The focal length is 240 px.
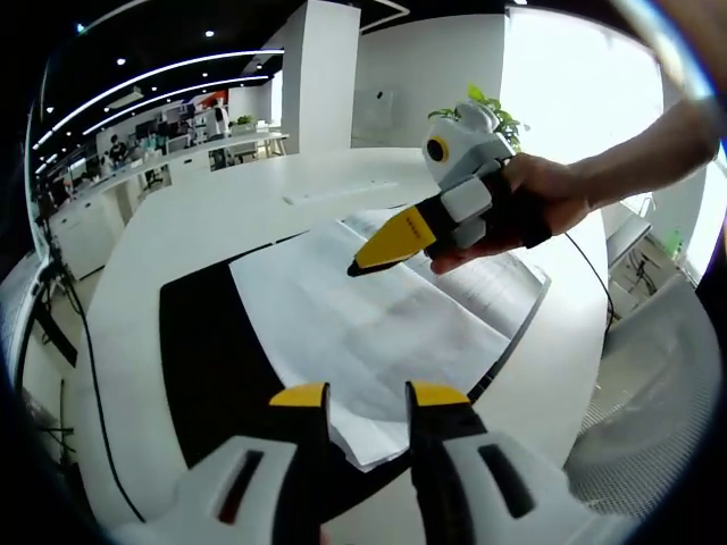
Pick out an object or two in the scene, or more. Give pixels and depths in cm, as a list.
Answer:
- black cover [194,341]: 18.5 cm
- white page [341,329]: 21.4 cm

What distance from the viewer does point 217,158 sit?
3287 mm

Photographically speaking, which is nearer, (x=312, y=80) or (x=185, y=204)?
(x=185, y=204)

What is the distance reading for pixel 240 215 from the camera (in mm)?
414

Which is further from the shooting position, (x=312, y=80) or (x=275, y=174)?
(x=312, y=80)

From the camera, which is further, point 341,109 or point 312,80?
point 341,109

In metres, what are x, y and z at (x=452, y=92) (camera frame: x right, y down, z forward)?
(0.962, -2.023, 2.013)

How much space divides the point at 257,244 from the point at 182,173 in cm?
206.7

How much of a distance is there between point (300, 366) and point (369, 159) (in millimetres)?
862

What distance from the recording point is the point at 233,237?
0.342 m

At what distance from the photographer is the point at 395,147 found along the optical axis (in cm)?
292.7

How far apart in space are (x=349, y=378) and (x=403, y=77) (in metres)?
3.428

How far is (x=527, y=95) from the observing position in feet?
4.777

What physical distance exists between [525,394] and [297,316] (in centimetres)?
23.1

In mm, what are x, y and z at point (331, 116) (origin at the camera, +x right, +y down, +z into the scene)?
(-435, -1871, 2421)

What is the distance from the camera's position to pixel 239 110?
481.8cm

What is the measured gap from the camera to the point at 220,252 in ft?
1.009

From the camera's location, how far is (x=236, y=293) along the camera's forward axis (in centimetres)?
24.5
